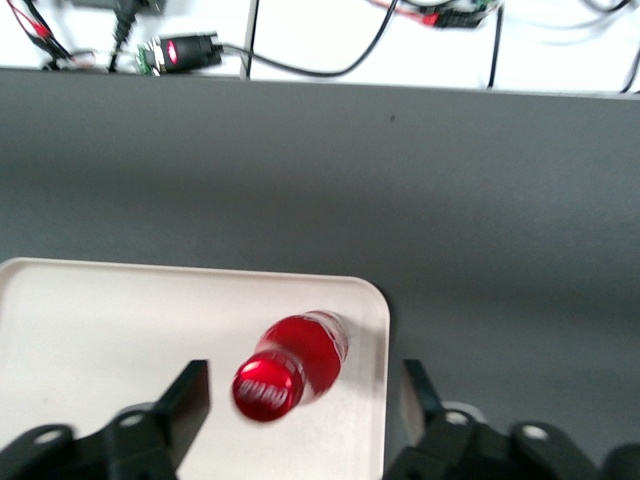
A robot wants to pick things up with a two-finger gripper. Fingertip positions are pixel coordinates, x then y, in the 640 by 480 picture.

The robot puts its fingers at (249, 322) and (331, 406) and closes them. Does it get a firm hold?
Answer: Yes

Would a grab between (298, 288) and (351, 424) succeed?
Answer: No

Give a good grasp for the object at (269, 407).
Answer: [[242, 339], [313, 413]]

